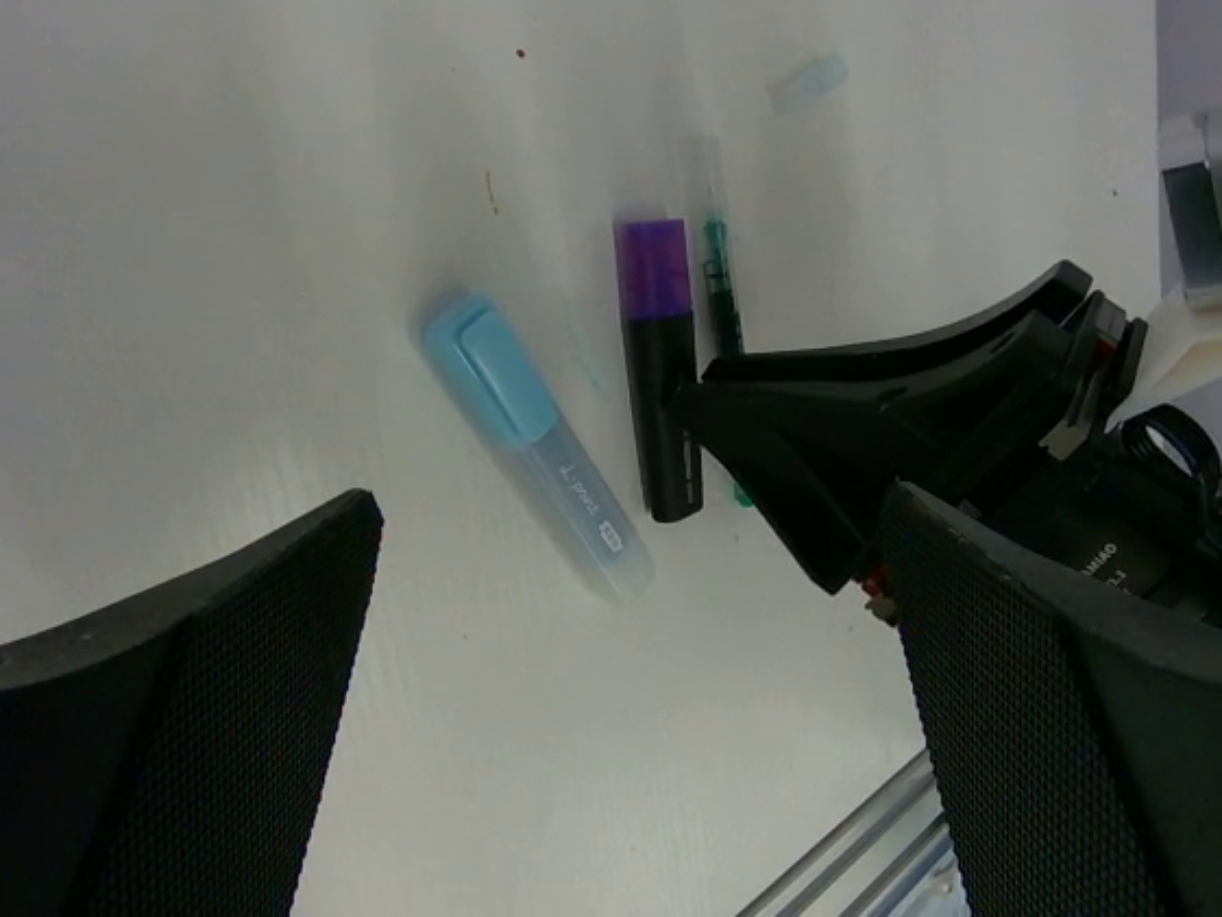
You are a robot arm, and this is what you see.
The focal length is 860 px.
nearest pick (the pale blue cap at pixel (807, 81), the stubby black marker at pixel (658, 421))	stubby black marker
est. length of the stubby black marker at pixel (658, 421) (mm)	105
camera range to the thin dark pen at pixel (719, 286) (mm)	321
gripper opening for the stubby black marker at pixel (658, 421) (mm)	23
